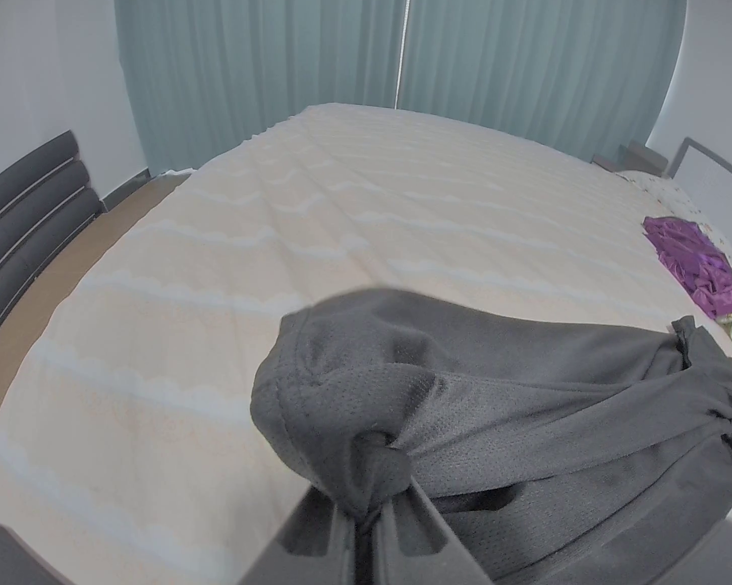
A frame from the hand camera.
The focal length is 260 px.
### Which is nearest the camera out of the spot at column 300, row 120 and the spot at column 175, row 160?
A: the spot at column 175, row 160
B: the spot at column 300, row 120
B: the spot at column 300, row 120

### Camera distance of the spot at column 378, row 265?
A: 204 millimetres
B: 438 millimetres
A: 204 millimetres

### How far away does the spot at column 234, row 173 sit from the point where this was shot?
A: 600 millimetres
B: 1101 millimetres
C: 327 millimetres
D: 179 millimetres
C: 327 millimetres

### how about the spot at column 204, row 496, is it farther than 210 millimetres from the camera
A: No
B: Yes
A: No

